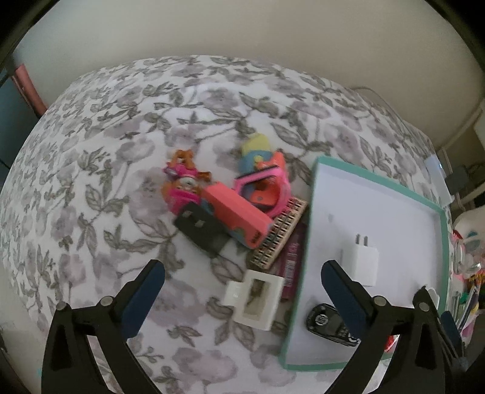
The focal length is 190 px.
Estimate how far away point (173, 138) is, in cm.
24.3
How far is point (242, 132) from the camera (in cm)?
24.9
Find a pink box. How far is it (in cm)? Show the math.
Position in the image: (236, 215)
Edge pixels: (202, 190), (265, 237)
Size in the image = √((265 - 202)² + (237 - 190)²) = 79 px
Real size ≈ 7.2 cm
Depth = focal length × real size / size in the image = 190 × 7.2 / 79 = 17.3 cm
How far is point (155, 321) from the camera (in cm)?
15.9
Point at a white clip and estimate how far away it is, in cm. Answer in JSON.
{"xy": [255, 297], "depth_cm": 15.1}
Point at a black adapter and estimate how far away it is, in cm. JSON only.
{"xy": [203, 230], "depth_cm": 14.7}
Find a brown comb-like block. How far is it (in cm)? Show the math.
Position in the image: (279, 236)
Edge pixels: (257, 266), (301, 199)
Size in the image = √((301 - 257)² + (266 - 199)²) = 80 px
Real size ≈ 8.2 cm
Depth = focal length × real size / size in the image = 190 × 8.2 / 80 = 19.5 cm
